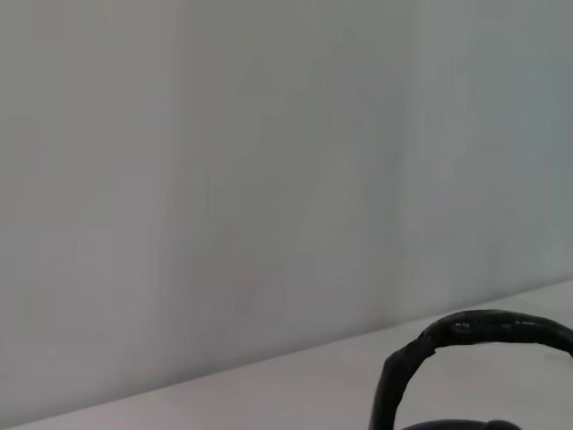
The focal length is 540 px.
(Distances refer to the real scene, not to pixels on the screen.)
Q1. How far is point (269, 286) away from point (539, 391)? Roughly is fine.
A1. about 11 inches

Q2. What's the camera's distance to point (269, 286)? Roughly is fine.
A2. about 21 inches

Q3. is point (539, 391) further away than 40 inches from cam
A3. no

Q4. Report the depth value at point (43, 400). Roughly is fine.
A4. about 17 inches

